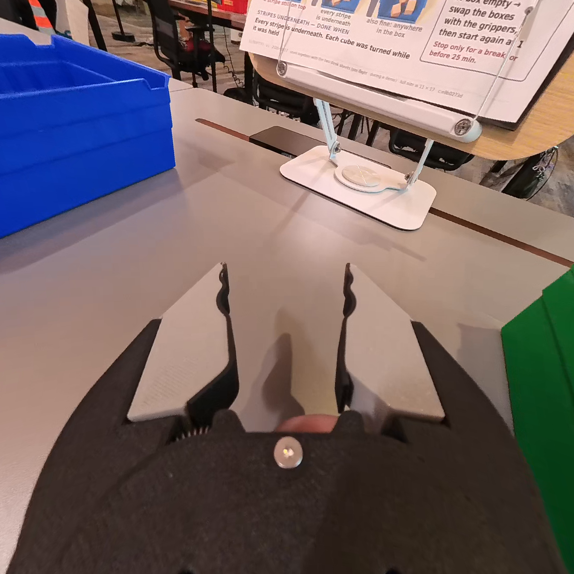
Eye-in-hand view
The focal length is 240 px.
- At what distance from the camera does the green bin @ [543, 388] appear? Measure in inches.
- approximately 6 inches
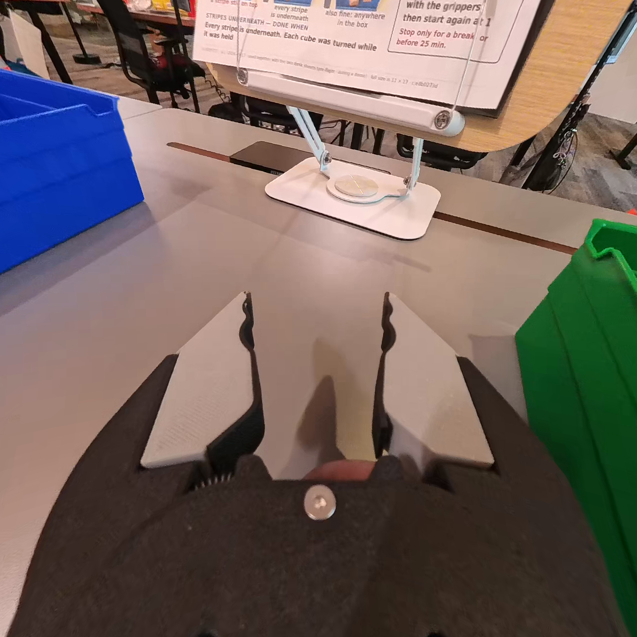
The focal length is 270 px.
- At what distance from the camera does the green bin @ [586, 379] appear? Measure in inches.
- approximately 6 inches
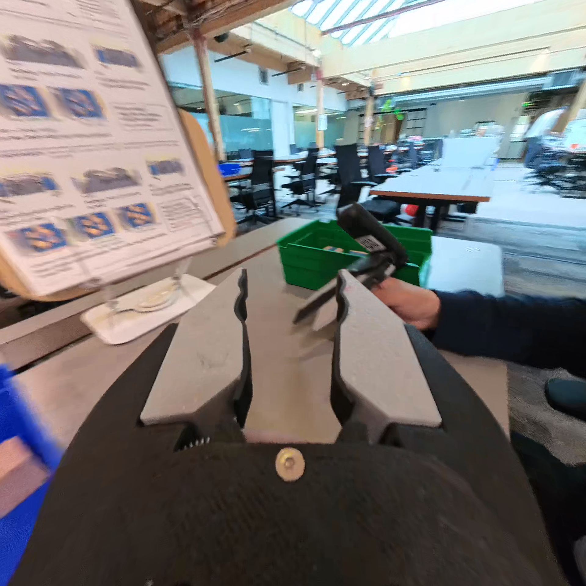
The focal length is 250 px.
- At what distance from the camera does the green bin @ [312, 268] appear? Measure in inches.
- approximately 20 inches
